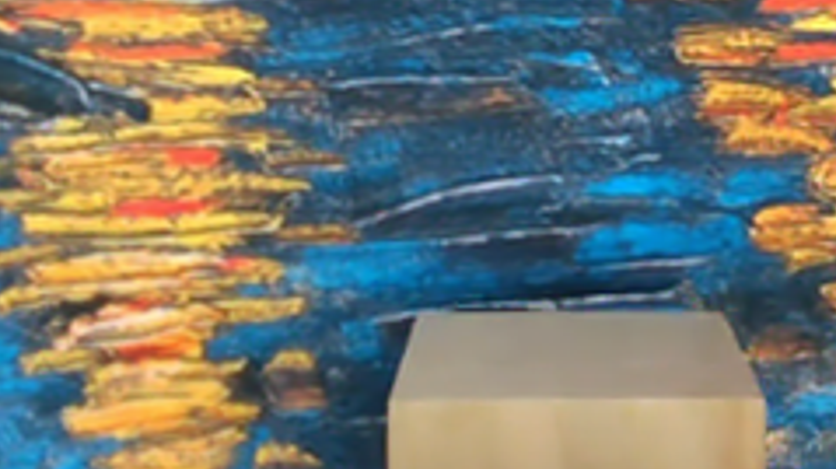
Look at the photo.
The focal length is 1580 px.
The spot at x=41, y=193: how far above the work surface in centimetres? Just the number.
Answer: 0.0
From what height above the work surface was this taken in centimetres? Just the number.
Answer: 29.5
